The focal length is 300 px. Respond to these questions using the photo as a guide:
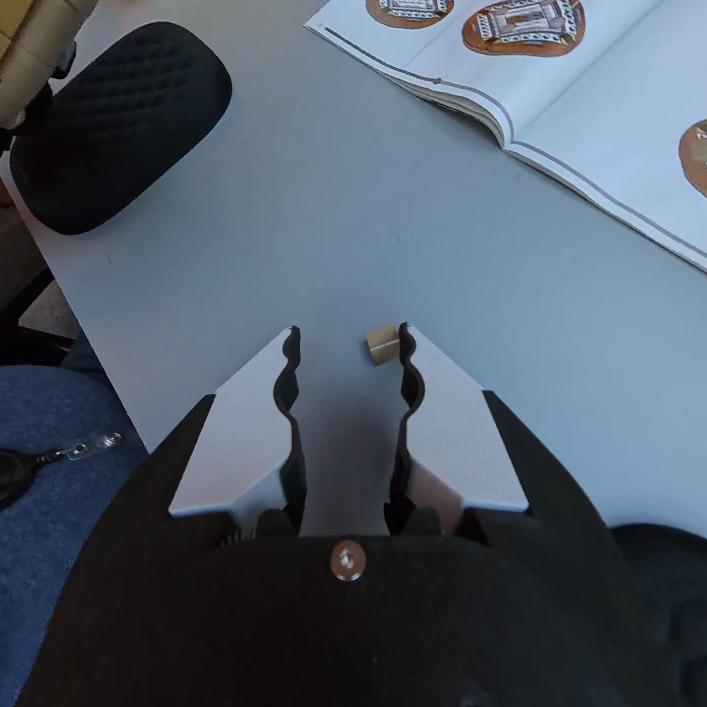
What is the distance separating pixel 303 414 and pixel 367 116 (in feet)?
0.649

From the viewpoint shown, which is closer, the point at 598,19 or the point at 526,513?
the point at 526,513

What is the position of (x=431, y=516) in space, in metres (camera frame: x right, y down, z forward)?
(0.016, 0.033, 0.059)

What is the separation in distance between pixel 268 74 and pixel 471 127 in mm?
162

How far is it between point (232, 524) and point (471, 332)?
133 millimetres

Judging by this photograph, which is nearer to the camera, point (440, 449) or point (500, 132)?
point (440, 449)

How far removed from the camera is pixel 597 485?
0.128 meters

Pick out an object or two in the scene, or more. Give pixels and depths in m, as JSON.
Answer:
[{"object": "open instruction booklet", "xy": [555, 95], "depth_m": 0.168}, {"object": "table", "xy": [344, 191], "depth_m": 0.188}]

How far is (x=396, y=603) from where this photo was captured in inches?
1.78

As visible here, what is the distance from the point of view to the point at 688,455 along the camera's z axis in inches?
4.87

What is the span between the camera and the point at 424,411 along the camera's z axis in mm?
86

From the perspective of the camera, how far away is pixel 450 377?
98mm

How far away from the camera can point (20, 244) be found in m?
0.299

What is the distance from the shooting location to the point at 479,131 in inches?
7.00

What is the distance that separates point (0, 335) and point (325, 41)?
1.360 ft

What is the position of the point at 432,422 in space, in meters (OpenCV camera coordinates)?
(0.022, 0.019, 0.082)

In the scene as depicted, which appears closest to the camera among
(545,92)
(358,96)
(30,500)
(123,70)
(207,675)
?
(207,675)

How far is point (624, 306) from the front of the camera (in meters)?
0.141
